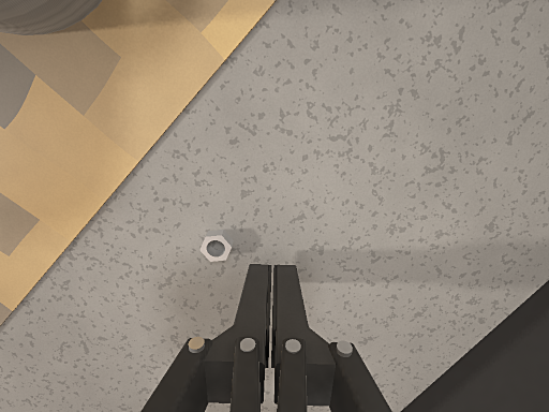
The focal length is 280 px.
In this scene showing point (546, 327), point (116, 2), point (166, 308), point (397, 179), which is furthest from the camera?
point (546, 327)

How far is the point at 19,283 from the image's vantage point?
0.14 m

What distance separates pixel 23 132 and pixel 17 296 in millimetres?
84

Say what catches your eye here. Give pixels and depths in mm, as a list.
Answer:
- nut (212, 251): 134 mm

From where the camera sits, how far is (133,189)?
0.13 metres

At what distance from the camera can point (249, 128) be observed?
11.8 centimetres

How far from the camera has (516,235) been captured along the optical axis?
0.450 ft

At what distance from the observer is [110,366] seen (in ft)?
0.52

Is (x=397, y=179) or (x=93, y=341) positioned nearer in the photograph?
(x=397, y=179)

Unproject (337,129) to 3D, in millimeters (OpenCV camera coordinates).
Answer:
(27, -32, 119)

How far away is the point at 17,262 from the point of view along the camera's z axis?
0.444 ft

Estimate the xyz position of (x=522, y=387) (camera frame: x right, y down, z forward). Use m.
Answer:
(0.194, 0.142, 0.220)

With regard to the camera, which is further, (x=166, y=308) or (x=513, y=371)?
(x=513, y=371)

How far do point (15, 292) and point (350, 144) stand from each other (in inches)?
6.99

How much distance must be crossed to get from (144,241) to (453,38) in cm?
15.7

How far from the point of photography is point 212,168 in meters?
0.12

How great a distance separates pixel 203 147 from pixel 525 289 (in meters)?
0.18

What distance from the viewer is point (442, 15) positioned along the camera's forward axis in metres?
0.11
